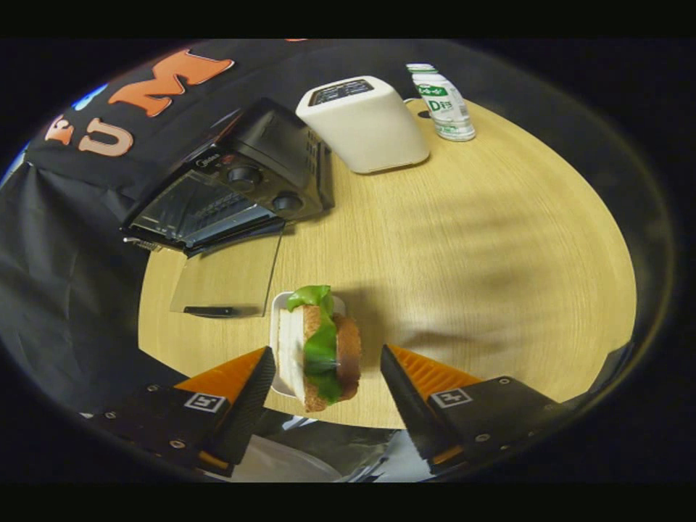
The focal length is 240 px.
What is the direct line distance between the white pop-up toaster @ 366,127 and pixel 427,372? 27.4 centimeters.
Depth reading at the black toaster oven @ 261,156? 21.6 centimeters.
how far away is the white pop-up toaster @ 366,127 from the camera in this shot 23.2 centimeters.
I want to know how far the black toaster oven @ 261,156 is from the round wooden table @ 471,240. 24.8 centimeters.
